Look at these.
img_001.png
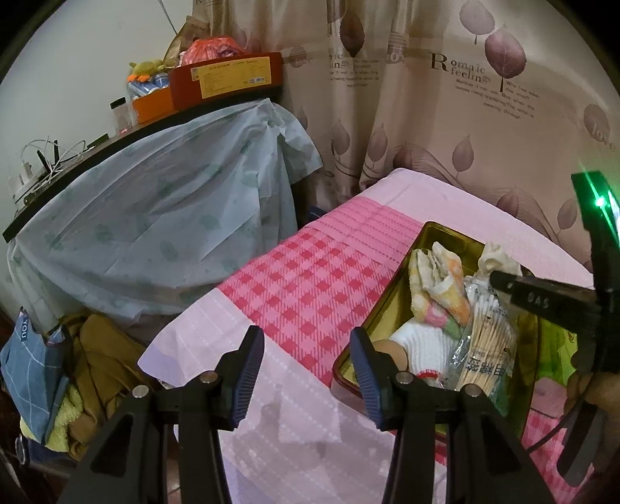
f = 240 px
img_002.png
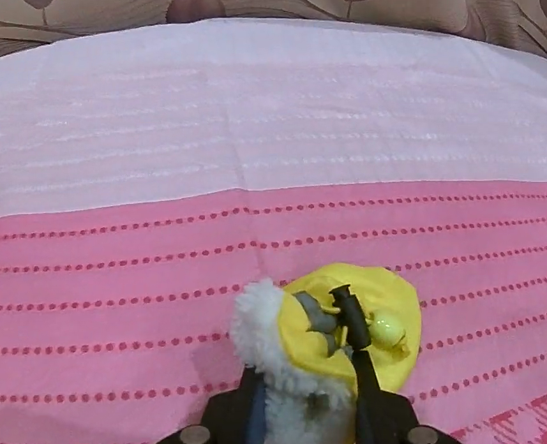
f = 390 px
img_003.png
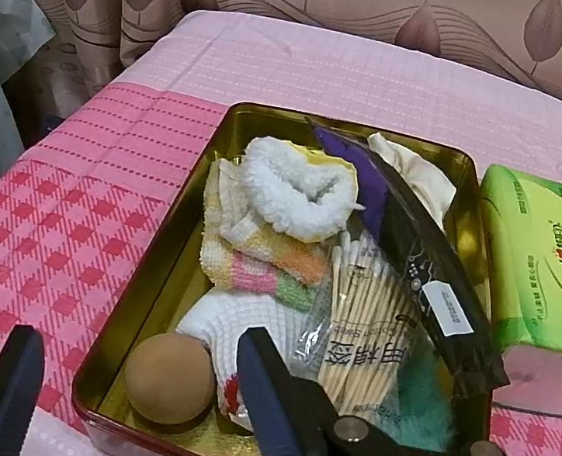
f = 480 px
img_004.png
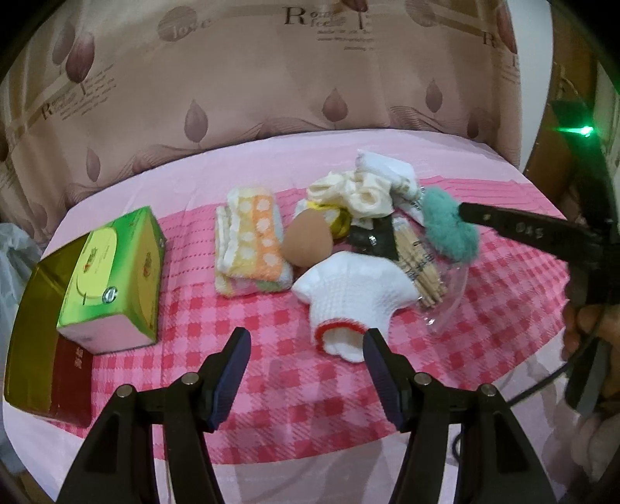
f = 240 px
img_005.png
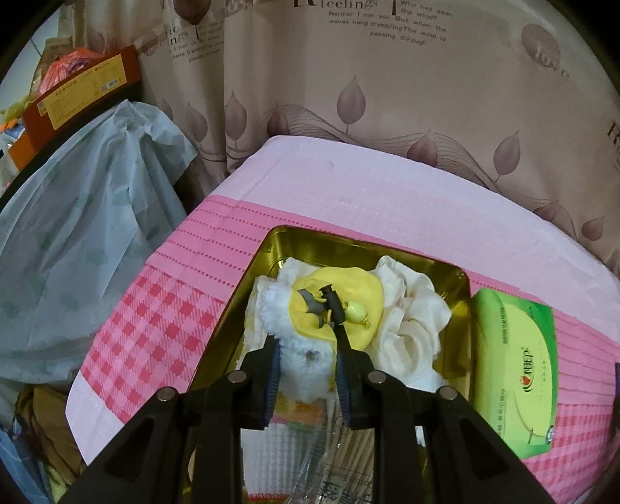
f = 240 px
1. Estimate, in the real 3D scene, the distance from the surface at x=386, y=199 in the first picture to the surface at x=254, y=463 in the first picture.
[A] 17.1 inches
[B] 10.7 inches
A
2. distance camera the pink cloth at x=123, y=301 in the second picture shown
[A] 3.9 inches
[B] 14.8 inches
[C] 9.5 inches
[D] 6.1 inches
D
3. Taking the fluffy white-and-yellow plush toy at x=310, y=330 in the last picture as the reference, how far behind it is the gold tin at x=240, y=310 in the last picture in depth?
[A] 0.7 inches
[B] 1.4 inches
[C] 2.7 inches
C
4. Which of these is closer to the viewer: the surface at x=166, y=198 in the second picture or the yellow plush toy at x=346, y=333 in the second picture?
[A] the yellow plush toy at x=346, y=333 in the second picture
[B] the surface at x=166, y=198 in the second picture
A
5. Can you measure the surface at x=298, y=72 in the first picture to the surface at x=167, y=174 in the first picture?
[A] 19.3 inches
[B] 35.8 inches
A
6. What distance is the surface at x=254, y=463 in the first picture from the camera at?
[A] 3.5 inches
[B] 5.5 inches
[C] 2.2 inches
B
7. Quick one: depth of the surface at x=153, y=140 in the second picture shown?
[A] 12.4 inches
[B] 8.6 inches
B
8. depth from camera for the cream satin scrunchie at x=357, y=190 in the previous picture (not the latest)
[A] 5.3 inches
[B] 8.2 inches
B
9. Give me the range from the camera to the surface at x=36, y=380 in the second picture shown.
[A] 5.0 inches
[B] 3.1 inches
A
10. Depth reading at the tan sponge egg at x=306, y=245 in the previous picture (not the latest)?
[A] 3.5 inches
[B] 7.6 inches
B
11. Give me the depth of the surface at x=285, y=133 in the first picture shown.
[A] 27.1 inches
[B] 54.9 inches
A
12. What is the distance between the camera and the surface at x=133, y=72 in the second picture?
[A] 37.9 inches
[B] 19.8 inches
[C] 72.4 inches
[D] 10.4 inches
D
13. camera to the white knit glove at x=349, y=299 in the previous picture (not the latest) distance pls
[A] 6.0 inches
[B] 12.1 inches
A
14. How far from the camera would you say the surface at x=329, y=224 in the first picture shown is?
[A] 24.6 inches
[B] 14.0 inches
B
